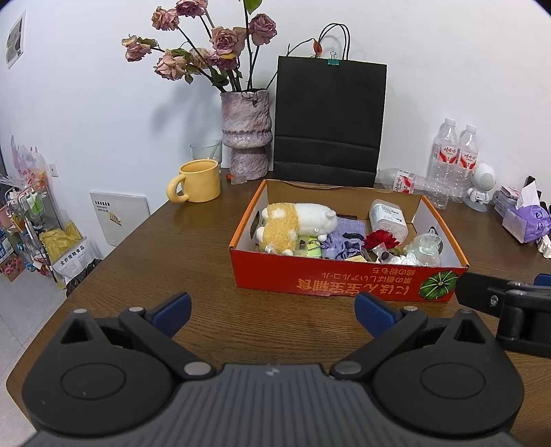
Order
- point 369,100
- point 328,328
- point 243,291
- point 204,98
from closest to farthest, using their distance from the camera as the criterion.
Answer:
point 328,328
point 243,291
point 369,100
point 204,98

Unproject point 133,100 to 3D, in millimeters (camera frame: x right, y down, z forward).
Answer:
(-514, -476, 750)

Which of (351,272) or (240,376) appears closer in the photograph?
(240,376)

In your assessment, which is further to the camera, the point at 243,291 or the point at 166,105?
the point at 166,105

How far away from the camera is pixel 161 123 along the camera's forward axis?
778 millimetres

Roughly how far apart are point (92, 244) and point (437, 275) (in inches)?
66.05

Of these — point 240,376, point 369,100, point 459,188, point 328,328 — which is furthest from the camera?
point 459,188

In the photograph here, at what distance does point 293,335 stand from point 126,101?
95.6 centimetres

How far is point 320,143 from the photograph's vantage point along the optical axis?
1.896 ft

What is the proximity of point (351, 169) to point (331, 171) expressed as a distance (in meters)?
0.05

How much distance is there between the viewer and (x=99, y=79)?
0.72 meters

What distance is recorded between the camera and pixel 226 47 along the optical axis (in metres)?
0.42

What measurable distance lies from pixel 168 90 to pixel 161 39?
192 millimetres

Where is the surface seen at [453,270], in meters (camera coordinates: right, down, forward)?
(0.238, 0.053, 0.280)

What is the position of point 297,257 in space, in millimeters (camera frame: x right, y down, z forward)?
(28, 32, 307)

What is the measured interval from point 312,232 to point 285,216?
0.171 feet

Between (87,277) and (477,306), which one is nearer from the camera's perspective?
(477,306)

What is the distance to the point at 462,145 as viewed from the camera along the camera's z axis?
0.53 metres

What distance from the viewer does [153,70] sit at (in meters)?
0.68

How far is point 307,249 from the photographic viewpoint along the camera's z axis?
15.49 inches

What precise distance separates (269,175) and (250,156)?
0.293 feet

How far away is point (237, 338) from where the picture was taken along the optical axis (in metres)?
0.29

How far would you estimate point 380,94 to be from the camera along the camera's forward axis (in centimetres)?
47.4
